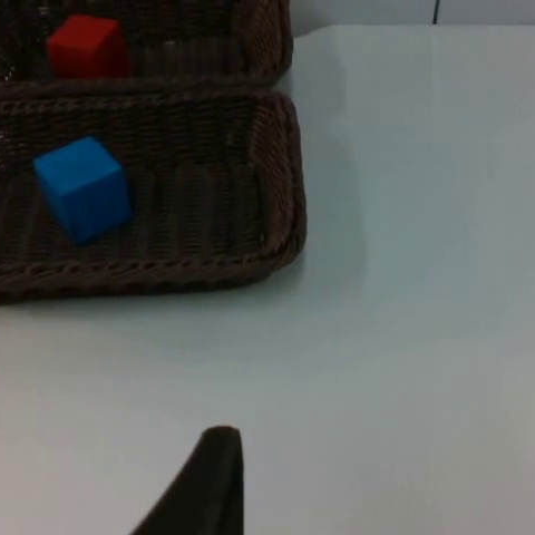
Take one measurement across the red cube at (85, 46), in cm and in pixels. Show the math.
Actual size ≈ 7.1 cm
Edges: (46, 46), (126, 46)
Apparent size = 126 - 46 = 80 px
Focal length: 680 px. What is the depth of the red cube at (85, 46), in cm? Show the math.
Depth = focal length * actual size / apparent size = 680 * 7.1 / 80 = 60.4 cm
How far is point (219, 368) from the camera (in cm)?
46.5
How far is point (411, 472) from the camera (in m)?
0.41
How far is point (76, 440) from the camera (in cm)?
43.7
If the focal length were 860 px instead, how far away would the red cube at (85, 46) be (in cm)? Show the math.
Depth = focal length * actual size / apparent size = 860 * 7.1 / 80 = 76.3 cm
